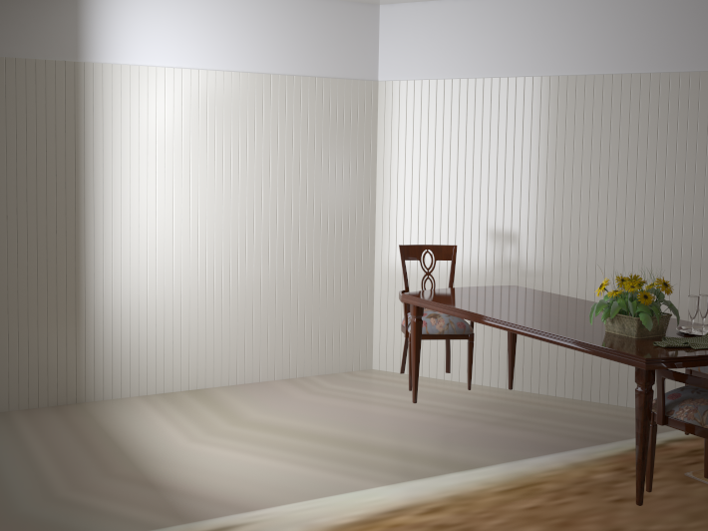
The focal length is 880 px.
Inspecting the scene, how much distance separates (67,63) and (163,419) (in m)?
2.04

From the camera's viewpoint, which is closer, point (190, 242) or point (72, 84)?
point (72, 84)

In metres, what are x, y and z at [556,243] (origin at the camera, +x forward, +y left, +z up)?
(5.39, -1.23, 0.14)

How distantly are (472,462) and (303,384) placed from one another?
162 cm

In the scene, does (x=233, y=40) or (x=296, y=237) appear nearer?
(x=233, y=40)

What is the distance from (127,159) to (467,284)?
2.26 metres

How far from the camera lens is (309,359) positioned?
5819 mm

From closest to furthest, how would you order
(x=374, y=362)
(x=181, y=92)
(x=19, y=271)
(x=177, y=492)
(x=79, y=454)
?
1. (x=177, y=492)
2. (x=79, y=454)
3. (x=19, y=271)
4. (x=181, y=92)
5. (x=374, y=362)

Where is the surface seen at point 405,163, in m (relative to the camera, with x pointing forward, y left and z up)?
(5.80, -0.34, 0.68)

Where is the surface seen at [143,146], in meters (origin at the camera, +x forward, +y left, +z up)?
(5.10, 1.23, 0.70)

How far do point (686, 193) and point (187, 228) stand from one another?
2.90m

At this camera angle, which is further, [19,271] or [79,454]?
[19,271]

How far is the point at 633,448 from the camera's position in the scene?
454cm

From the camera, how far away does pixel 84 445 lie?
4368mm

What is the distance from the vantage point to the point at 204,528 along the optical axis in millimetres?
3453

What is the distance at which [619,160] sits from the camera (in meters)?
5.16

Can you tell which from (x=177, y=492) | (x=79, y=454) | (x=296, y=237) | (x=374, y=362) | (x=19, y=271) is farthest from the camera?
(x=374, y=362)

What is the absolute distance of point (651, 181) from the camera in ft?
16.7

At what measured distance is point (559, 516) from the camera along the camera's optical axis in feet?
12.0

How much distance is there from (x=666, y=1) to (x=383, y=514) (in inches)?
129

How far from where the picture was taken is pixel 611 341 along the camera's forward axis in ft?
11.1

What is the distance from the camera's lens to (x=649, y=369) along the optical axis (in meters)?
3.12

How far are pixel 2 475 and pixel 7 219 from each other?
149 centimetres
